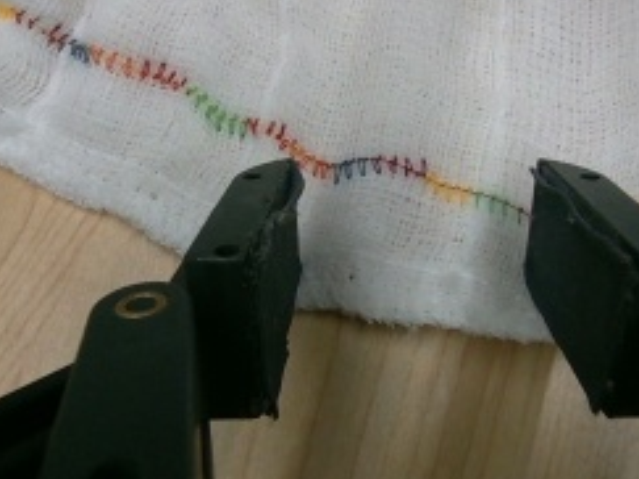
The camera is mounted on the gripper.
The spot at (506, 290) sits ten centimetres from the camera.
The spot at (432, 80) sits eleven centimetres from the camera.
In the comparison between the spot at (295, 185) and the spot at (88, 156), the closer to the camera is the spot at (295, 185).
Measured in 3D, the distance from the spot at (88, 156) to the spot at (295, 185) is five centimetres.
